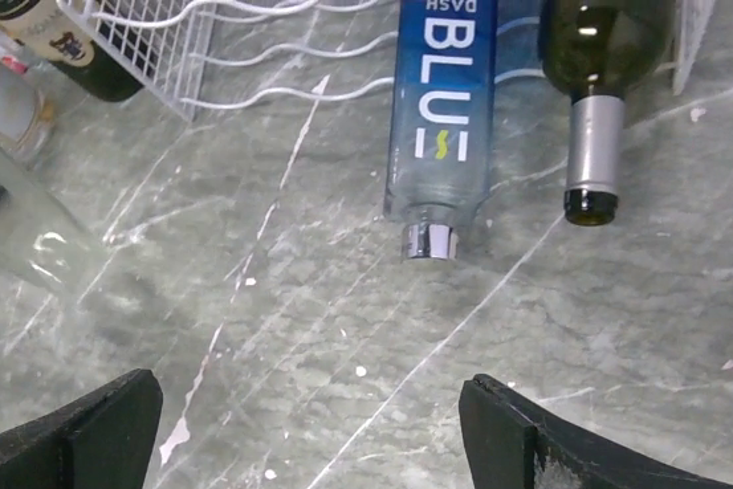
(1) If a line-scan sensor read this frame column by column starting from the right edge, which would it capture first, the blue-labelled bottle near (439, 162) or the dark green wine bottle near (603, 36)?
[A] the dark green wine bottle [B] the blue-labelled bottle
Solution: A
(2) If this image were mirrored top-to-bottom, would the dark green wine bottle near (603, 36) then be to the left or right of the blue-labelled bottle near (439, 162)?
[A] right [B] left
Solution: A
